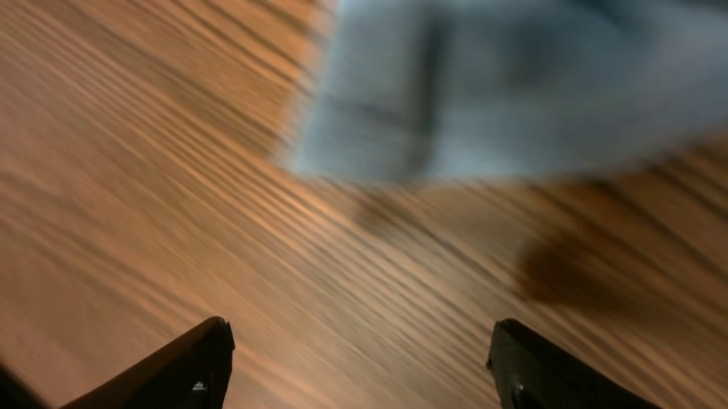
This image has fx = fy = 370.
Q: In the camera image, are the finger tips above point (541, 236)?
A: No.
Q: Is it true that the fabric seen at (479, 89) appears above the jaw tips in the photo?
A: Yes.
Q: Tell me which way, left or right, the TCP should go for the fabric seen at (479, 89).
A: That's right.
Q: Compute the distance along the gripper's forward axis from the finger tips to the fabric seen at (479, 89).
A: Still 26 mm.
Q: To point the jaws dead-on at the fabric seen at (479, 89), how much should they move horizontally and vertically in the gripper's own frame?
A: Move the gripper 30 mm to the right and 58 mm up.
